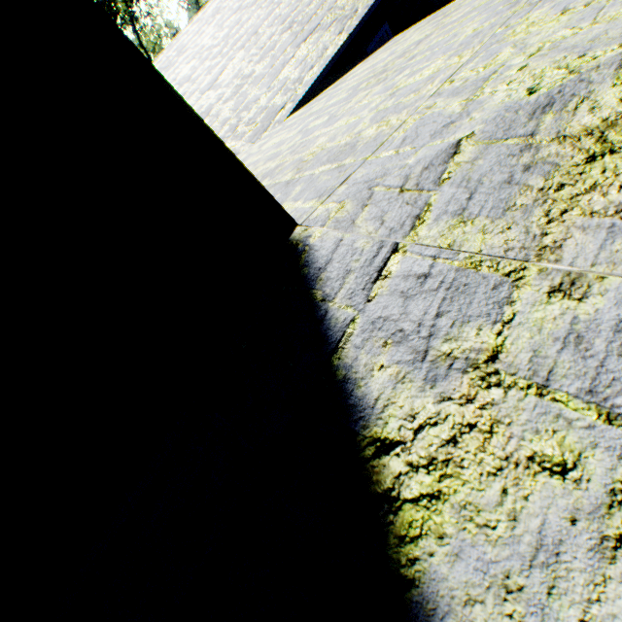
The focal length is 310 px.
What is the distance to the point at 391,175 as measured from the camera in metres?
1.26

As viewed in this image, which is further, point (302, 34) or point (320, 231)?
point (302, 34)

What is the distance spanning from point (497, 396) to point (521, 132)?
908 mm

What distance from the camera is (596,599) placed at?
51 cm

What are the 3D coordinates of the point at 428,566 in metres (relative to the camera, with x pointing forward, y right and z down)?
(0.63, 0.24, 0.51)

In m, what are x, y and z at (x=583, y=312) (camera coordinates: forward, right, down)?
(0.71, 0.62, 0.00)

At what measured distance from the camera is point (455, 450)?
0.70 metres

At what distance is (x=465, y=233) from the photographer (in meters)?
0.96

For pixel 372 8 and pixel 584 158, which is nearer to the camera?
pixel 584 158

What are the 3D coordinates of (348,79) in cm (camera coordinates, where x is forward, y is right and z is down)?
(447, 54, -333)

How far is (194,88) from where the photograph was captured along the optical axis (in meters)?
7.07

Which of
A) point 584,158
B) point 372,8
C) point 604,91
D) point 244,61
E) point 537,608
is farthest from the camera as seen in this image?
point 244,61

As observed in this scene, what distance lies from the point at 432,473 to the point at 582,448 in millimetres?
287

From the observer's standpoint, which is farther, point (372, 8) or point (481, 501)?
point (372, 8)

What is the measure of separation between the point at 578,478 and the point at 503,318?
1.18 feet

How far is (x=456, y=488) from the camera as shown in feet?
2.19

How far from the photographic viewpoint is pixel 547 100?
106 centimetres

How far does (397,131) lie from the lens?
5.30ft

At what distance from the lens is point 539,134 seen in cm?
101

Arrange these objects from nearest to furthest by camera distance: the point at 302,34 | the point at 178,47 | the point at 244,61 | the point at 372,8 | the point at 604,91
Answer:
1. the point at 604,91
2. the point at 372,8
3. the point at 302,34
4. the point at 244,61
5. the point at 178,47

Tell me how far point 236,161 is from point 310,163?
103 cm

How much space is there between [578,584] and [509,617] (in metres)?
0.13

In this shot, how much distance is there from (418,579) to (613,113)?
1345 mm
